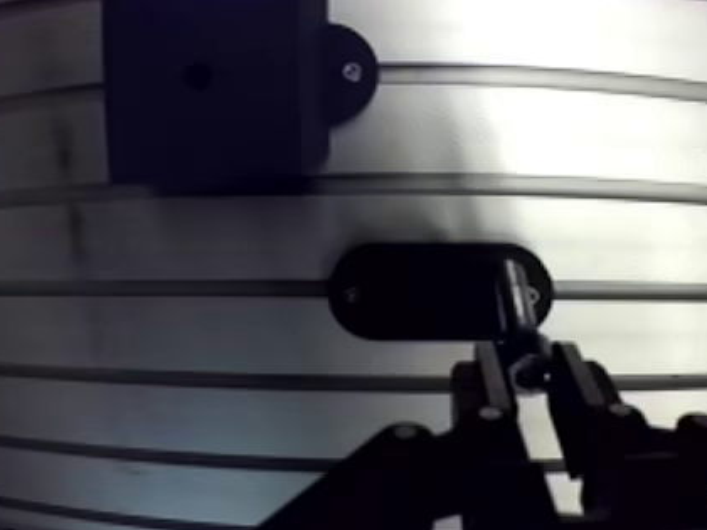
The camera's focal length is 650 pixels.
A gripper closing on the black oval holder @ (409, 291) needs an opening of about 4 cm.
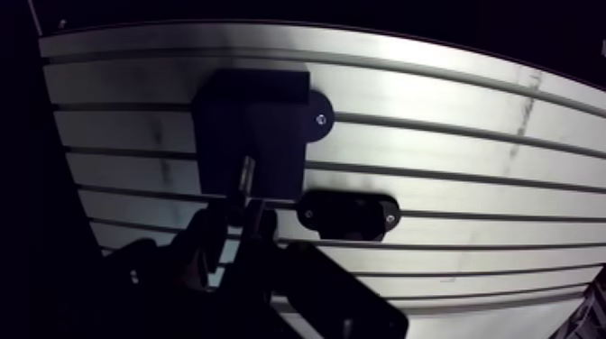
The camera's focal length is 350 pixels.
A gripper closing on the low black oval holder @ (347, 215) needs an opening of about 5 cm.
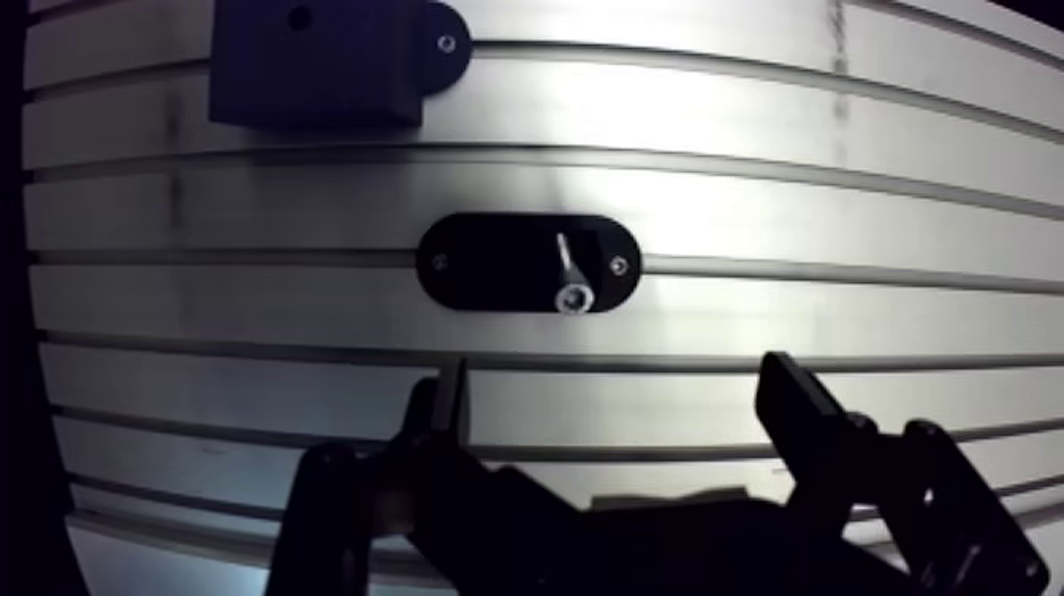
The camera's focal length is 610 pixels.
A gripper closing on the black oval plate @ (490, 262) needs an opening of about 4 cm.
